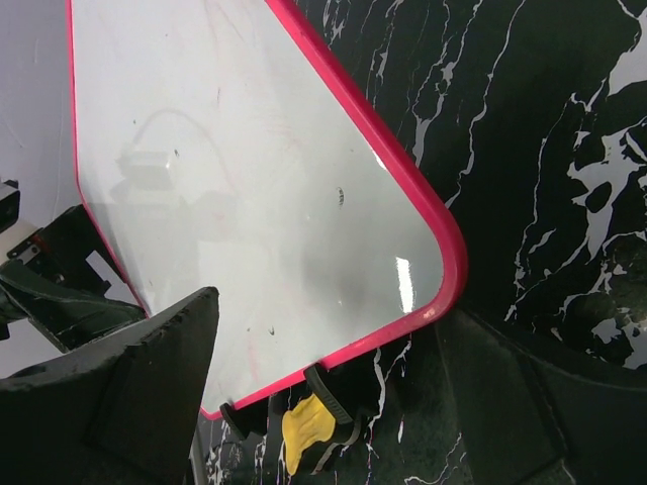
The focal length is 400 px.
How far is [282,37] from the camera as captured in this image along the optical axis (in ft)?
0.434

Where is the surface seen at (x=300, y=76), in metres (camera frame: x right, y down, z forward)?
(-0.009, -0.057, 0.133)

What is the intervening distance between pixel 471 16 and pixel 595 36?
6.8 centimetres

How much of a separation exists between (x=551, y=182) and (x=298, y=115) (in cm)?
9.3

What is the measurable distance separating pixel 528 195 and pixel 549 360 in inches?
3.24

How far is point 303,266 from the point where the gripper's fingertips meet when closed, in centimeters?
2.6

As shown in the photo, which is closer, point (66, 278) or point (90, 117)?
point (90, 117)

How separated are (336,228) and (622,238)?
9.0cm

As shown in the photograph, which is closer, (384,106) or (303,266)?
(303,266)

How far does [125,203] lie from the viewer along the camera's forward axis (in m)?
0.319

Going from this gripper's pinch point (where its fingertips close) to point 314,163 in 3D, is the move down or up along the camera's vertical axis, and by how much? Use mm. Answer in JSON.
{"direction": "up", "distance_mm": 50}

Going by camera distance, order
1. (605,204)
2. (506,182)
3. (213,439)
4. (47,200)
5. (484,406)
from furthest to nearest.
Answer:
1. (47,200)
2. (213,439)
3. (506,182)
4. (605,204)
5. (484,406)

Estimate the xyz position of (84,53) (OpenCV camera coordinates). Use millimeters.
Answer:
(-165, -132, 266)

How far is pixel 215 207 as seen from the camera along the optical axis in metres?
0.213

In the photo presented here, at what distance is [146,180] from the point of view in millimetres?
271

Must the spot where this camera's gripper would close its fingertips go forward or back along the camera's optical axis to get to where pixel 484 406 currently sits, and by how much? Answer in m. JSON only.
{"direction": "back", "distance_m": 0.052}

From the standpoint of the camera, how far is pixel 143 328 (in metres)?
0.110

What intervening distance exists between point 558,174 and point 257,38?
4.62 inches

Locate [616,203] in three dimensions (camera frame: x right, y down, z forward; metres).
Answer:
(0.089, -0.013, 0.121)

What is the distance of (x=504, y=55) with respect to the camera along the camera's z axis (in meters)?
0.165

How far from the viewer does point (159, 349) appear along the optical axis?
0.331 feet

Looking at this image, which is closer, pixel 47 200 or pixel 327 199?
pixel 327 199

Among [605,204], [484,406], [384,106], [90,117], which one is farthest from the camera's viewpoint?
[90,117]

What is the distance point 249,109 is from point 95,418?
0.407 ft

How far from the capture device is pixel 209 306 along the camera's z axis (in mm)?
141

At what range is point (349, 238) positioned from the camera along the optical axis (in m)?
0.143

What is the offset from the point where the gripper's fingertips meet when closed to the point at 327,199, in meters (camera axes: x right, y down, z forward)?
(0.002, -0.037, -0.004)
